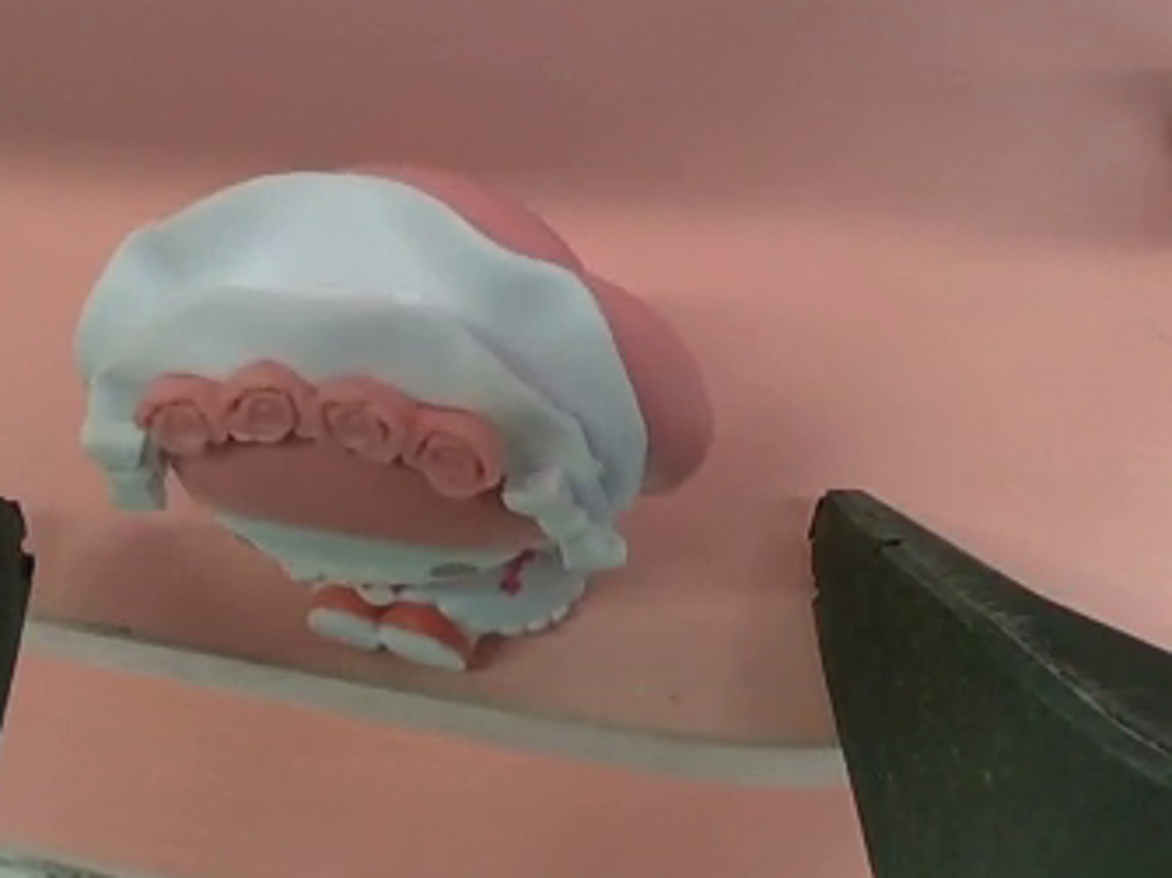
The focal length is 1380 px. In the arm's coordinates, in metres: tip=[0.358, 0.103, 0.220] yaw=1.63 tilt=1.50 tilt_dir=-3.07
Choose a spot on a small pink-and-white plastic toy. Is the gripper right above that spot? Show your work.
Small pink-and-white plastic toy: pixel (383, 376)
Spot straight below the gripper: (411, 531)
Error right in the picture: about 0.005 m (as if seen from straight overhead; perspective puts the point's pixel left of the landing spot)
Error up in the picture: about -0.011 m (as if seen from straight overhead; perspective puts the point's pixel above the landing spot)
Picture right, in the arm's axes = (cos(yaw), sin(yaw)) = (cos(1.63), sin(1.63)) = (-0.059, 0.998)
Picture up, in the arm's axes = (-sin(yaw), cos(yaw)) = (-0.998, -0.059)
Move = error right * picture right + error up * picture up = 0.005 * (-0.059, 0.998) + (-0.011) * (-0.998, -0.059) = (0.011, 0.006) m
Target = tip + move = (0.358, 0.103) + (0.011, 0.006) = (0.369, 0.109) m
Distance to move = sqrt(0.011^2 + 0.006^2) = 0.013 m
Lined up (within 0.02 m)? 0.013 < 0.02, so yes
